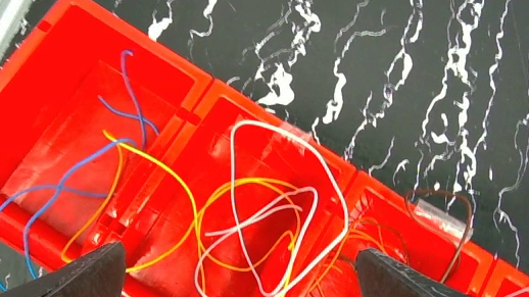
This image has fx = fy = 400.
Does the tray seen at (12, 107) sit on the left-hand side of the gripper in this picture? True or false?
true
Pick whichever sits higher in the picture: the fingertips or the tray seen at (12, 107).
the tray seen at (12, 107)
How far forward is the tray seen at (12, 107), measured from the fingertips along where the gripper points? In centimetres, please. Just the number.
14.9
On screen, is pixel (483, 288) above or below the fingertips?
below
